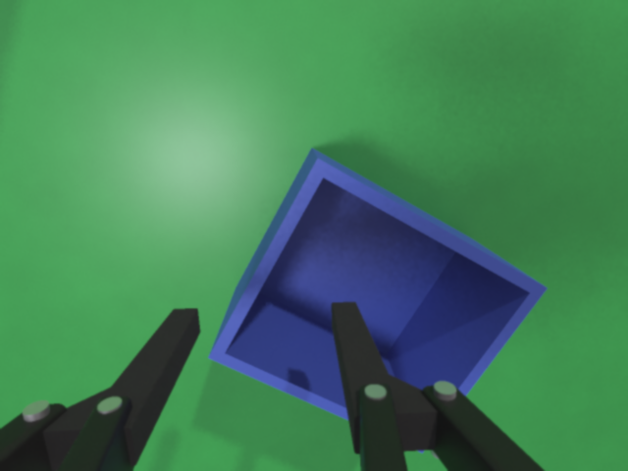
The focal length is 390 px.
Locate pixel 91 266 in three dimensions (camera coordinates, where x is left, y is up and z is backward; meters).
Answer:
(0.135, -0.019, -0.237)

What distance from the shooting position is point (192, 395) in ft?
0.866

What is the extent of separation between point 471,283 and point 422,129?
0.090 meters

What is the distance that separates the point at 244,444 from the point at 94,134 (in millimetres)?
226

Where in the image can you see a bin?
(389, 280)

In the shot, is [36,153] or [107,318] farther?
[107,318]

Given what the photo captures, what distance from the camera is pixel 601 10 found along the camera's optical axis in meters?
0.208

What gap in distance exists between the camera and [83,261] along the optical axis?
0.773 feet

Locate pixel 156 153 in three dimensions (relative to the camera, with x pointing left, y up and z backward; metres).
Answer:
(0.089, 0.046, -0.220)

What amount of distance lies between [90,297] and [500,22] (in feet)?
0.939

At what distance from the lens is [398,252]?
23.8cm

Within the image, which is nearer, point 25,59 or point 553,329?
point 25,59

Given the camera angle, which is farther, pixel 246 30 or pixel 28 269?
pixel 28 269

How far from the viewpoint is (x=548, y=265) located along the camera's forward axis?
248 mm

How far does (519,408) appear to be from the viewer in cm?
27.7

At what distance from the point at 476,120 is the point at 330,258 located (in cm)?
11.6

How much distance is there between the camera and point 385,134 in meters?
0.222

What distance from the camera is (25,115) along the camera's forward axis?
21.2 centimetres
